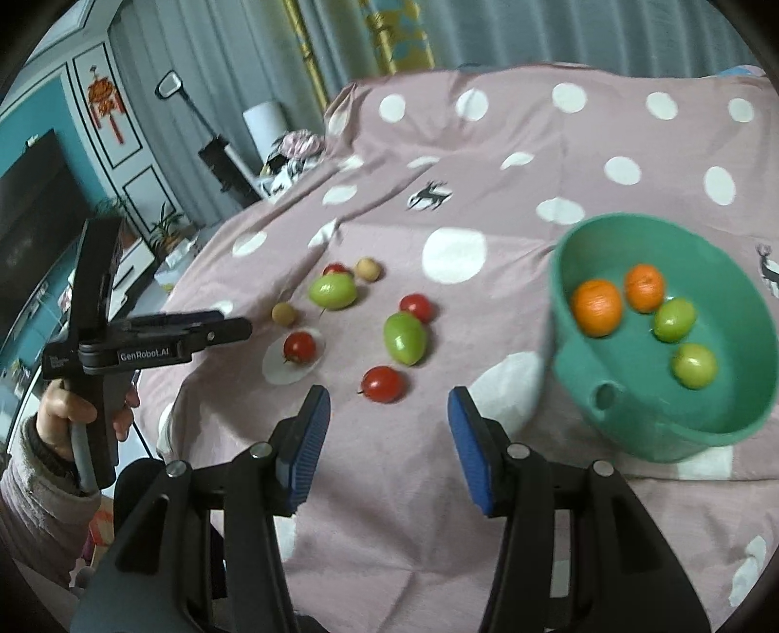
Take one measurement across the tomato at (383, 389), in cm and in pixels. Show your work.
True span ≈ 2.8 cm
Opposite edges: (381, 403), (388, 366)
Span in the image = √((388 − 381)² + (403 − 366)²) = 38 px
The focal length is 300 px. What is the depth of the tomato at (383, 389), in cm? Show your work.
Depth = focal length × true span ÷ span in the image = 300 × 2.8 ÷ 38 = 22.1 cm
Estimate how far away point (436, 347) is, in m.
0.24
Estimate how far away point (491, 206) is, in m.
0.38
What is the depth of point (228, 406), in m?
0.25
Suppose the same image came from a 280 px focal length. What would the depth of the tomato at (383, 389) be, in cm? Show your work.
Depth = focal length × true span ÷ span in the image = 280 × 2.8 ÷ 38 = 20.6 cm
